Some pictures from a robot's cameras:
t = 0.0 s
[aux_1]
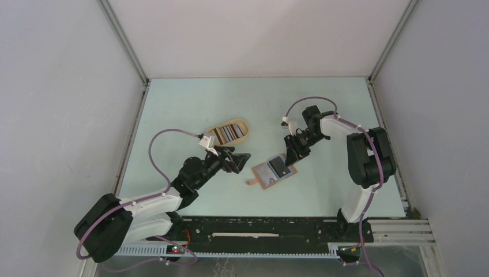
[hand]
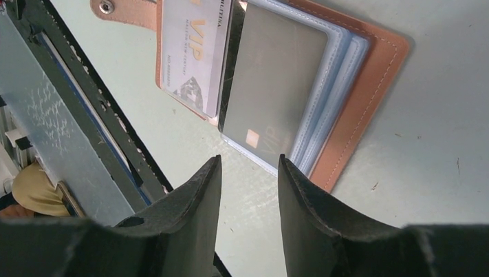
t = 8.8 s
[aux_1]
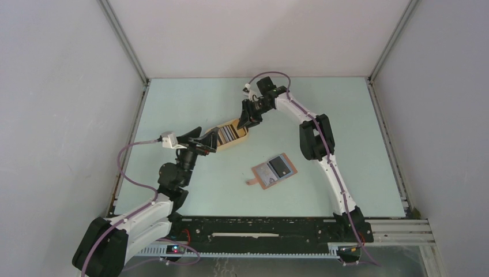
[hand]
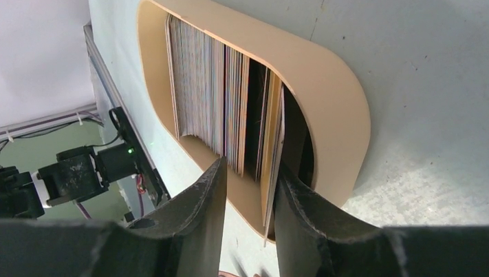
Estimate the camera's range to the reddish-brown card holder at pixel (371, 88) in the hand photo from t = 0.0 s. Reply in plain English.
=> Approximately 13.4 cm.
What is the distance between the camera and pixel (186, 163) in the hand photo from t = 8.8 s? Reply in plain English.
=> The depth is 36.9 cm.
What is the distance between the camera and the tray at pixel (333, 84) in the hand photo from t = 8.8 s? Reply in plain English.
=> Approximately 11.8 cm.
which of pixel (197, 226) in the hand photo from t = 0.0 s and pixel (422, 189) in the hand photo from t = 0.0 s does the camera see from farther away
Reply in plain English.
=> My answer is pixel (422, 189) in the hand photo from t = 0.0 s.
